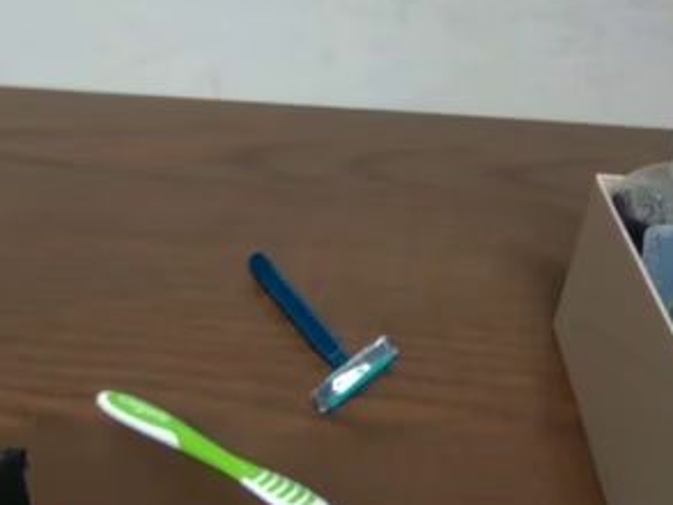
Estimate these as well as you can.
farther from camera: point (570, 207) or point (664, 265)?
=> Point (570, 207).
How far back is point (600, 8) relative to point (104, 354), as seen by the camera?
=> 217 millimeters.
Please identify which of point (352, 44) and point (368, 373) is nearest the camera.
=> Point (368, 373).
Can you measure point (352, 44) to point (368, 373)?
=> 329 millimeters.
Find out if point (304, 226) is farther than 300 millimeters from the camera
=> Yes.
Next, the distance between point (570, 207) and point (104, 354).
=> 316 millimeters.
